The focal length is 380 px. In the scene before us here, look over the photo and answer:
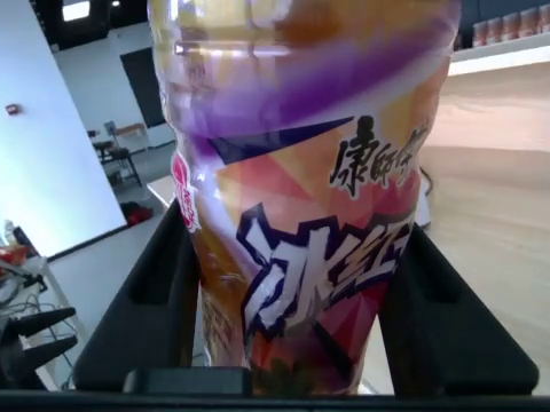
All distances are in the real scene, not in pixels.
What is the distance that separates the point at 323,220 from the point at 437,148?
78.0cm

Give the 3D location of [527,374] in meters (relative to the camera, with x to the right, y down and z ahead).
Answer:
(0.044, 0.030, 0.068)

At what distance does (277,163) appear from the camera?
0.068 m

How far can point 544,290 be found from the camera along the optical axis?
1.084 feet

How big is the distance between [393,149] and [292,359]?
0.054 m

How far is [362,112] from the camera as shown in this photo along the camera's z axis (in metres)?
0.066

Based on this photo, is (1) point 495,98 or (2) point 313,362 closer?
(2) point 313,362

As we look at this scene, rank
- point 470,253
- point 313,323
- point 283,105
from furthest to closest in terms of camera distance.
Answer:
point 470,253 > point 313,323 > point 283,105

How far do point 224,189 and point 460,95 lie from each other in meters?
0.722

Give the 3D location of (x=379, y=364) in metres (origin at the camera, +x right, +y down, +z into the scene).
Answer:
(0.083, 0.127, 0.307)

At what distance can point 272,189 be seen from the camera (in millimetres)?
71

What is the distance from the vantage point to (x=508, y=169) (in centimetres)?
57.7

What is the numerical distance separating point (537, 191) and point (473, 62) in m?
0.187

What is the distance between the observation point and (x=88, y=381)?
6.3 cm

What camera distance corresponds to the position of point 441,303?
8.2 centimetres

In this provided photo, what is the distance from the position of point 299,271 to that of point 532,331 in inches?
11.69

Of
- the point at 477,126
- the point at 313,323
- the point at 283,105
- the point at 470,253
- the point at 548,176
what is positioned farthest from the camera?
the point at 477,126

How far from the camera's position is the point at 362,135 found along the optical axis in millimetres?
67

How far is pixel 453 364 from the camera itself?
70 mm

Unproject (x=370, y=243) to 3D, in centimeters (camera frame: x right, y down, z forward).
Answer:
(2.0, 0.8, 7.9)

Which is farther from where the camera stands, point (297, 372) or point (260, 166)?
point (297, 372)

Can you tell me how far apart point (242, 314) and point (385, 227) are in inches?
1.49

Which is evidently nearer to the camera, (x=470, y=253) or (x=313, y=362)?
(x=313, y=362)
